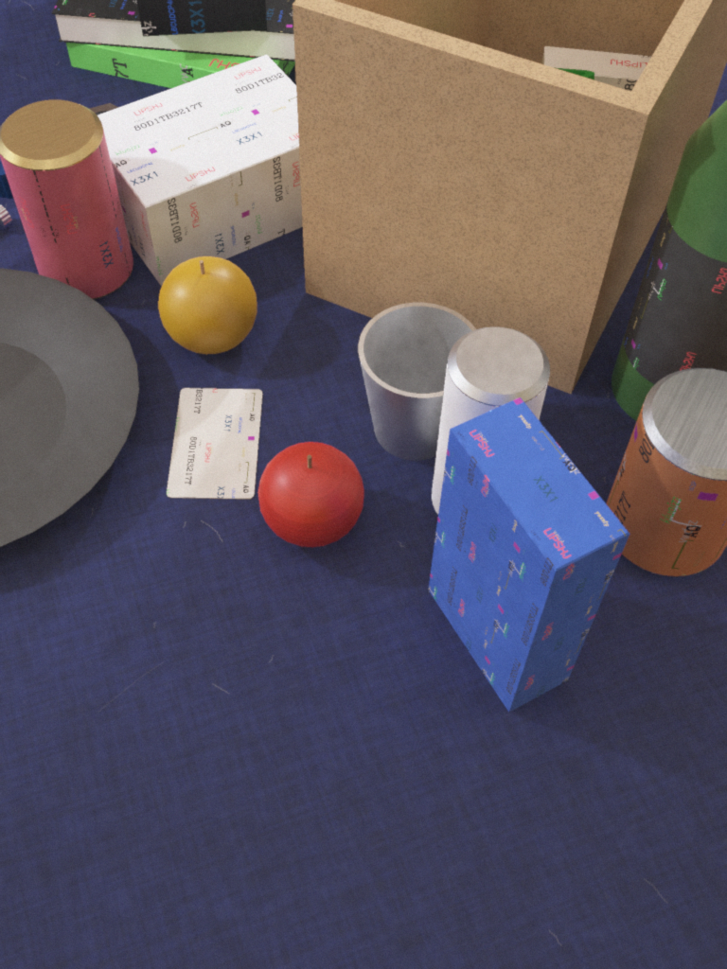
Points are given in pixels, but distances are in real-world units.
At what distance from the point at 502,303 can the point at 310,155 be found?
0.150 meters

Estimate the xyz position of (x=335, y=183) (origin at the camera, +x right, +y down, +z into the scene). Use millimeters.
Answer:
(-17, -187, 663)

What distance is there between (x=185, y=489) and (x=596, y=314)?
278mm

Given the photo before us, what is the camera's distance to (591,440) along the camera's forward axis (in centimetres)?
69.0

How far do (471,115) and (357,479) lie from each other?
0.209 metres

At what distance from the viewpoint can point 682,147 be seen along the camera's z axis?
74.7 cm

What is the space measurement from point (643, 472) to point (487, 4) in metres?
0.452

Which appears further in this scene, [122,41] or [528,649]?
[122,41]

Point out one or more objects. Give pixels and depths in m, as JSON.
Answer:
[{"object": "box", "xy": [520, 552], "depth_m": 0.481}]

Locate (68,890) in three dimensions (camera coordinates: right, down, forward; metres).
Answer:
(-0.146, 0.202, 0.532)

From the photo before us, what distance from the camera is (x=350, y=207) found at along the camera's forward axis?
26.52 inches

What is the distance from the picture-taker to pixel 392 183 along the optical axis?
64.2 centimetres

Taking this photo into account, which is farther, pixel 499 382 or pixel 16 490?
pixel 16 490

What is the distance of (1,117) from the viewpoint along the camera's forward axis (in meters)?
0.862

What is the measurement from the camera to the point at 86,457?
0.659m

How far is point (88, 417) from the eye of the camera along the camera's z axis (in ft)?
2.241

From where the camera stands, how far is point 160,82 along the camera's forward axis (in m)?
0.883

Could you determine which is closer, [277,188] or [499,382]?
[499,382]
